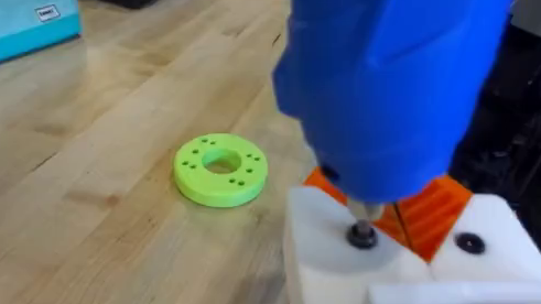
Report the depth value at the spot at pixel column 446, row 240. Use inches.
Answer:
Maybe 3.7in.
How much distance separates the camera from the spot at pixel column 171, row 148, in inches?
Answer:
I'd say 16.5in.
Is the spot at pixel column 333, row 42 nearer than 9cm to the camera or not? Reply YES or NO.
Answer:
YES
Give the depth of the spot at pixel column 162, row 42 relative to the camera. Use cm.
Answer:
The depth is 59.6cm.
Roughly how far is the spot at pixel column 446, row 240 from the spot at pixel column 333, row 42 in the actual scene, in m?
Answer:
About 0.055m apart.
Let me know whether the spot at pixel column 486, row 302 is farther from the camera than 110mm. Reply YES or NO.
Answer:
NO
